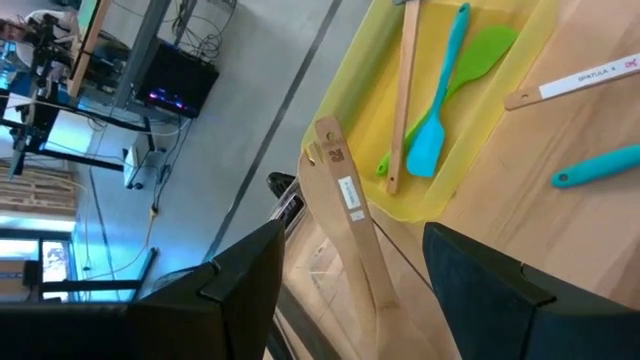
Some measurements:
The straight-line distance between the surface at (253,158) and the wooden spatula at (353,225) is 1.97 metres.
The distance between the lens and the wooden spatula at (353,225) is 0.30 metres.
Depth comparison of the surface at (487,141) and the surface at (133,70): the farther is the surface at (133,70).
